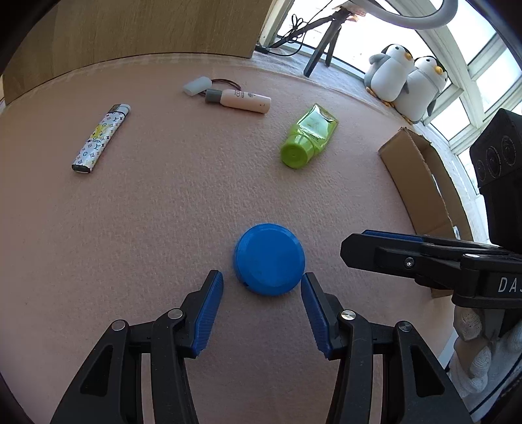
Of two statements, 'the box located at (423, 181) is left of the centre' and 'the box located at (423, 181) is right of the centre', which is true, the second or the first? -> the second
To get rid of the part of the box located at (423, 181) with a single half-width crop, which side should I cut away, left or right? -> right
Turn the image upside down: which of the round blue lid or the green tube would now appear lower? -> the green tube
